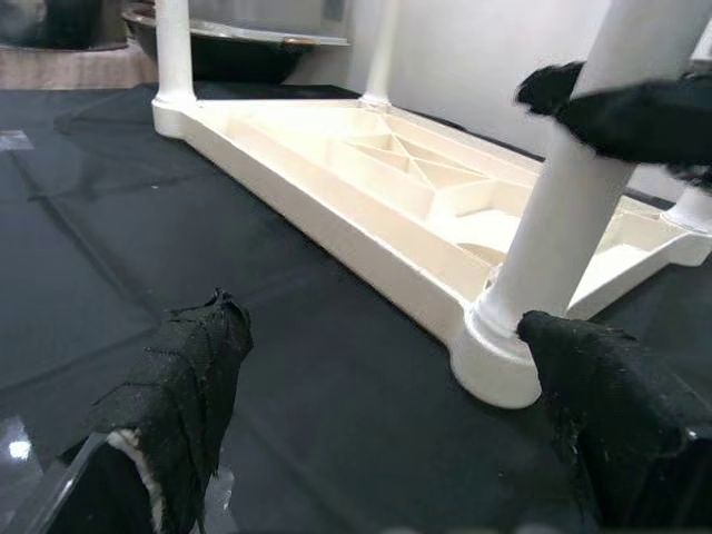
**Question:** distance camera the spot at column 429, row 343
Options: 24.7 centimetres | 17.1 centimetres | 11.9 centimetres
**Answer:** 24.7 centimetres

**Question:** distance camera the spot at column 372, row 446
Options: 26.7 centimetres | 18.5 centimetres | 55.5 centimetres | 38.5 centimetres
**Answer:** 18.5 centimetres

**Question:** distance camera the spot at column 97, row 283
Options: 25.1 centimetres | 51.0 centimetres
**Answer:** 25.1 centimetres

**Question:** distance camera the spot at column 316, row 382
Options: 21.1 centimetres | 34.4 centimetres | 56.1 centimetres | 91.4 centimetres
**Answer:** 21.1 centimetres

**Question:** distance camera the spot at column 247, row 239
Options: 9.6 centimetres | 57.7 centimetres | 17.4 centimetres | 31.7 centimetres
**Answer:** 31.7 centimetres

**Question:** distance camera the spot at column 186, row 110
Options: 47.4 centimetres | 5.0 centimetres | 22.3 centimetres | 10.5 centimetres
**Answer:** 47.4 centimetres

